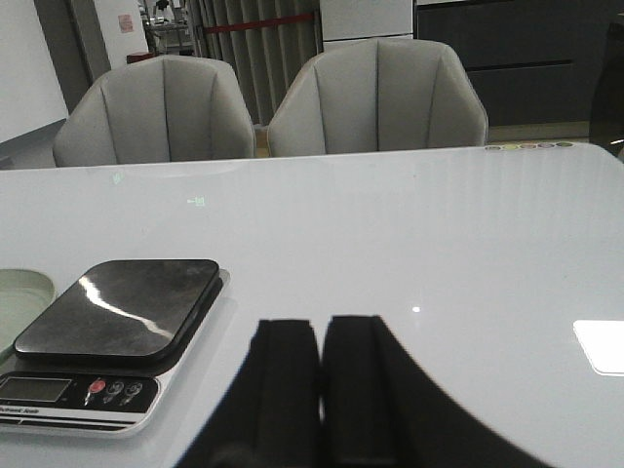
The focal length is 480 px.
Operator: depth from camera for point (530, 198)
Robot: About 61.2 centimetres
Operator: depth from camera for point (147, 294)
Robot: About 42.8 centimetres
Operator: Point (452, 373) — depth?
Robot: About 35.6 centimetres
